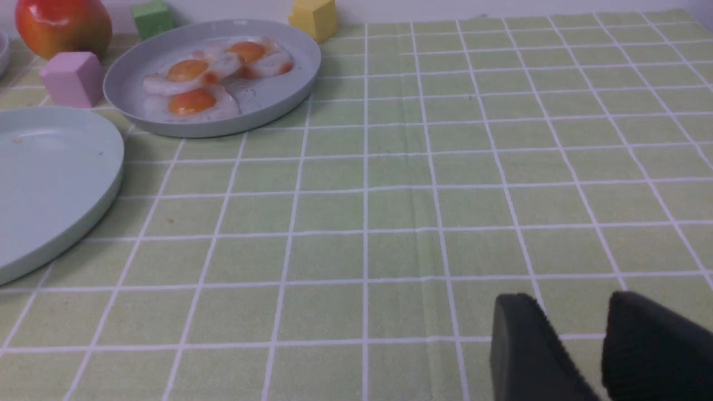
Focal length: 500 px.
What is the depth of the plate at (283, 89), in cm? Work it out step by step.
Physical size: about 18.2 cm
Opposite edges: (105, 97), (320, 61)
Size in pixels = sqrt((320 - 105)^2 + (97 - 61)^2) = 218 px
Distance = focal length * physical size / size in pixels = 500 * 18.2 / 218 = 41.7 cm
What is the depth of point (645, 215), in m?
0.319
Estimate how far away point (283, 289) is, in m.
0.289
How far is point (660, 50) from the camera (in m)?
0.470
